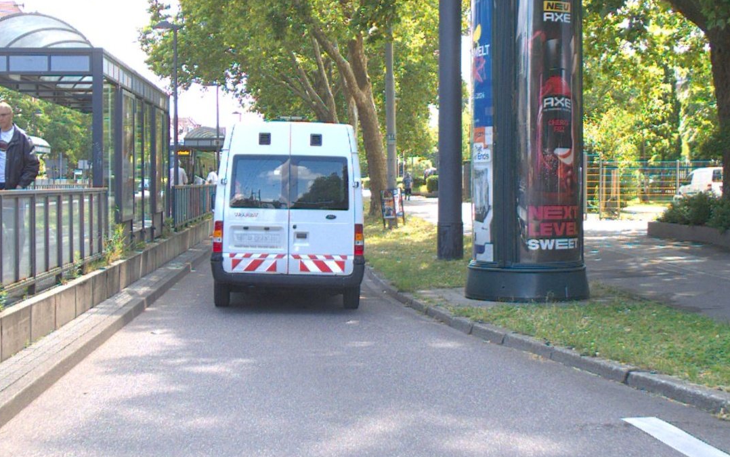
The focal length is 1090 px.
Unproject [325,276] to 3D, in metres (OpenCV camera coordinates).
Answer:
(-0.48, 0.55, 13.15)

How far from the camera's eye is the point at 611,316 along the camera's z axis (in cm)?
1226

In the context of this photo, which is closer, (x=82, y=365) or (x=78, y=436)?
(x=78, y=436)

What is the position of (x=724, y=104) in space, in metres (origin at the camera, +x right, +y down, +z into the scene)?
(7.54, -2.50, 23.35)

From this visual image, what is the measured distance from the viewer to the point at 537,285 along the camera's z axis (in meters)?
14.3

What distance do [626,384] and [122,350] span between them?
4636mm

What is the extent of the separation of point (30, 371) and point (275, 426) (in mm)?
2311

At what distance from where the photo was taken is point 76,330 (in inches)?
420

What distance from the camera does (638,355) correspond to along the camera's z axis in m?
9.33

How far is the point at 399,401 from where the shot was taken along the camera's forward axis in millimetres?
7948

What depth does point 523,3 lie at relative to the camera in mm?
14230

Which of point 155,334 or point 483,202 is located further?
point 483,202

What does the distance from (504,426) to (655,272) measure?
10929mm

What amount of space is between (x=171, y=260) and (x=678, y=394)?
1383cm

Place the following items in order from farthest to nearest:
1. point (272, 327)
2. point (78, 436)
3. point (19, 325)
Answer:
point (272, 327) > point (19, 325) > point (78, 436)

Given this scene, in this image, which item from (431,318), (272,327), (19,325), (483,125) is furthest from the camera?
(483,125)

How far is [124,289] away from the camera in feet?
48.1

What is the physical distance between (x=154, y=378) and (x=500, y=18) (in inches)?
299

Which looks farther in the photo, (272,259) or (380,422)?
(272,259)

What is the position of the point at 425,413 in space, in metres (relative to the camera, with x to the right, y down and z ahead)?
(0.41, 1.21, 7.60)

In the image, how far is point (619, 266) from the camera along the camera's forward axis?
18.9 m

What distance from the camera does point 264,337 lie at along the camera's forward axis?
1135cm

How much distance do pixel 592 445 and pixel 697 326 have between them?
201 inches
